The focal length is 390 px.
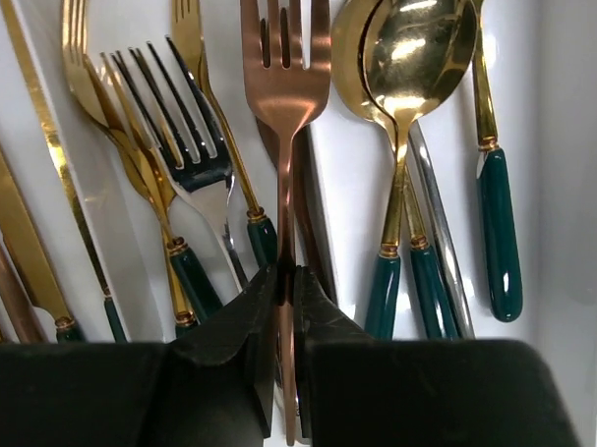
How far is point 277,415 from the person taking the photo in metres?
0.188

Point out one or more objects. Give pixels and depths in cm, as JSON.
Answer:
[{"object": "all-copper fork", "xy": [283, 88], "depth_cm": 11.4}, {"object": "ridge", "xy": [324, 158], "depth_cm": 15.7}, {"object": "flat gold knives", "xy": [13, 217], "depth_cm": 15.1}]

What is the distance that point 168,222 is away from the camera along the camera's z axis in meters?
0.155

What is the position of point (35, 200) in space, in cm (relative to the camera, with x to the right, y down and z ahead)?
(-10.3, -0.9, 15.0)

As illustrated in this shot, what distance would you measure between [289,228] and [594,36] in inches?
5.13

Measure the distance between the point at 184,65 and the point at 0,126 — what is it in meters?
0.072

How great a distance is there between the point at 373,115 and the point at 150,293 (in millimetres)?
116

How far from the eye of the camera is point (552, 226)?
16.9cm

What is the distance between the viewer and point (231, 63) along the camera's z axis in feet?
0.471

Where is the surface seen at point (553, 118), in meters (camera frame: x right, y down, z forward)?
(0.106, -0.044, 0.159)

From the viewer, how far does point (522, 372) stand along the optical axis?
32 mm

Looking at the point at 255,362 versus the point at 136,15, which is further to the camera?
the point at 136,15

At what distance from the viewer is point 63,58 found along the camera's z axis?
0.132 meters

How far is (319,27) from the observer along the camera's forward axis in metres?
0.111

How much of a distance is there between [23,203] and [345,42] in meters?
0.135

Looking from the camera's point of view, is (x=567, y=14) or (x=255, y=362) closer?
(x=255, y=362)

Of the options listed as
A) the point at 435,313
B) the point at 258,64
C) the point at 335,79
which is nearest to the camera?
the point at 258,64

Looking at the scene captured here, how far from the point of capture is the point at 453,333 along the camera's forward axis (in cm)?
17.6
